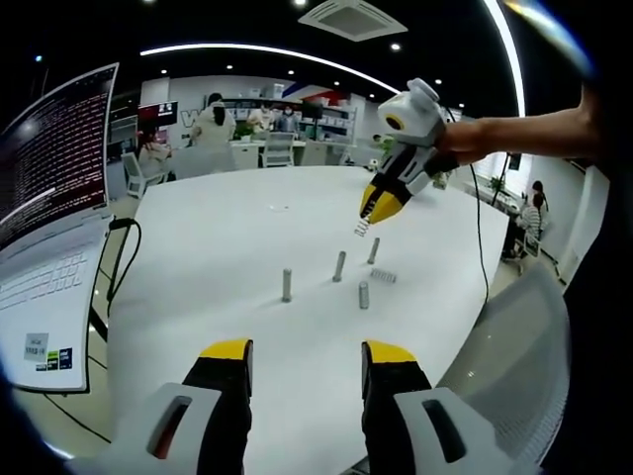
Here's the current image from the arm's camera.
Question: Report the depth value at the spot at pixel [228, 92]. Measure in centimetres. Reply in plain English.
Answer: The distance between the lens and the spot at pixel [228, 92] is 422.0 cm.

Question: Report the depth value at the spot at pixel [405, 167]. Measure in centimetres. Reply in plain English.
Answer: The distance between the lens and the spot at pixel [405, 167] is 25.0 cm.

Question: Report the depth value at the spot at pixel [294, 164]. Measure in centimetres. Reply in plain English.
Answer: The distance between the lens and the spot at pixel [294, 164] is 319.5 cm.

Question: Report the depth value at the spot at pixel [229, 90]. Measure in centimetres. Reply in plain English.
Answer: The distance between the lens and the spot at pixel [229, 90] is 420.2 cm.

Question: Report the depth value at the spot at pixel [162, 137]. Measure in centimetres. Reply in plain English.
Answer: The distance between the lens and the spot at pixel [162, 137] is 224.6 cm.

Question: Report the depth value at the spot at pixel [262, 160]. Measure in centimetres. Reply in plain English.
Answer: The distance between the lens and the spot at pixel [262, 160] is 290.2 cm.

